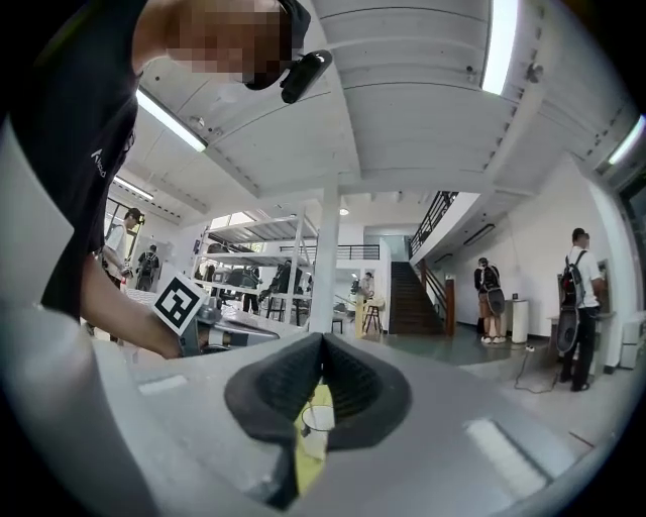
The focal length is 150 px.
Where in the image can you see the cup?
(317, 416)

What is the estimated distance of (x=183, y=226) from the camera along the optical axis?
153.30 inches

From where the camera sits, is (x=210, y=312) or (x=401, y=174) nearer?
(x=210, y=312)

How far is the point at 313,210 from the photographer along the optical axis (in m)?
4.99

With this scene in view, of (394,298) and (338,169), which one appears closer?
(338,169)

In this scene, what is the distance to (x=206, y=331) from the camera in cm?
18.3

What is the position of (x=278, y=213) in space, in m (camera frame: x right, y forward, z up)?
(-1.667, 5.290, 1.575)

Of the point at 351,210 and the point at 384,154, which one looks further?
the point at 351,210

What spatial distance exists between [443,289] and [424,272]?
1.74 meters

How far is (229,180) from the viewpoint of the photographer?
2491mm

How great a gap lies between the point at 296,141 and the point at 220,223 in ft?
16.72

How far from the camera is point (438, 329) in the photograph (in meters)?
2.97

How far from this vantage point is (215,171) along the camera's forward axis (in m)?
2.23

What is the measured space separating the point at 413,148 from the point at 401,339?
3.37 meters

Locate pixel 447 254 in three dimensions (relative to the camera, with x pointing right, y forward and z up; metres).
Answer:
(4.345, 4.518, 0.072)

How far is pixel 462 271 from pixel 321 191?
4850mm

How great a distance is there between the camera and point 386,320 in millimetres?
3320

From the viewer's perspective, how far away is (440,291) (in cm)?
355.0
